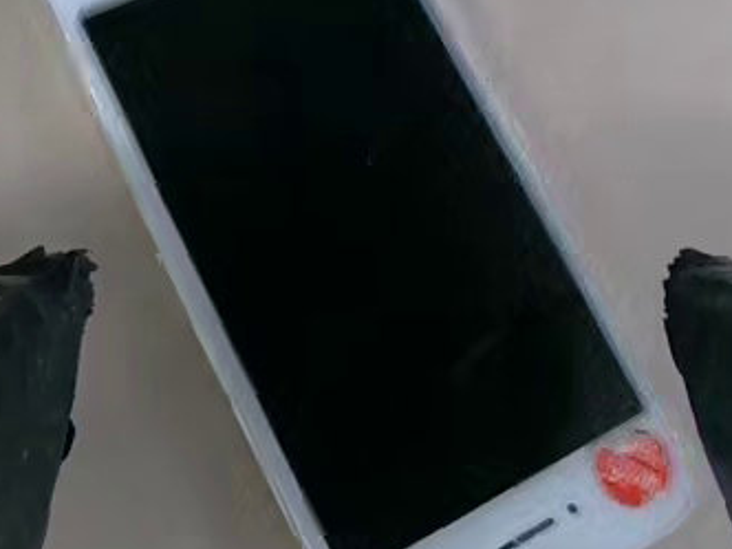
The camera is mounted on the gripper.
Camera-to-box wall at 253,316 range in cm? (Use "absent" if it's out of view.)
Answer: absent
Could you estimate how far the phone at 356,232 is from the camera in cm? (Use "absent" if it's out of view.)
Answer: 12.0
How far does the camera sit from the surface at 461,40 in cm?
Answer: 13.2
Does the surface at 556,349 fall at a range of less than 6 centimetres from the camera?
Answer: nope
